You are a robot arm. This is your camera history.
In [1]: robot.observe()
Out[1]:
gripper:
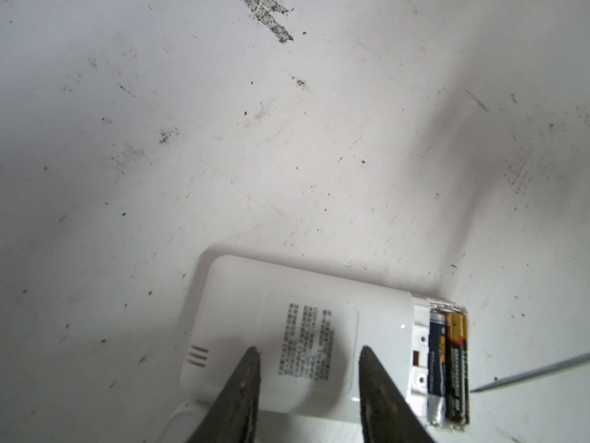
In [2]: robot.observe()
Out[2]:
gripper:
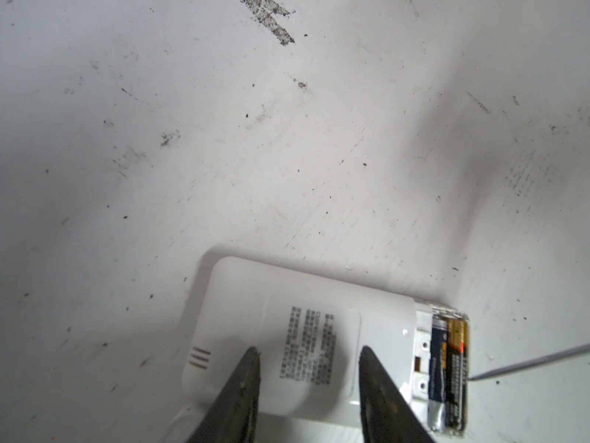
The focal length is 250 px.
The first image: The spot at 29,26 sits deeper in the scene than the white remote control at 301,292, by 3.5 cm.
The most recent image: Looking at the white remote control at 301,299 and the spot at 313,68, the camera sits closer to the white remote control at 301,299.
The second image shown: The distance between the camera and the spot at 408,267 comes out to 13.3 cm.
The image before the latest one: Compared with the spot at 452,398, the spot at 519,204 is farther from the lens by 4.4 cm.
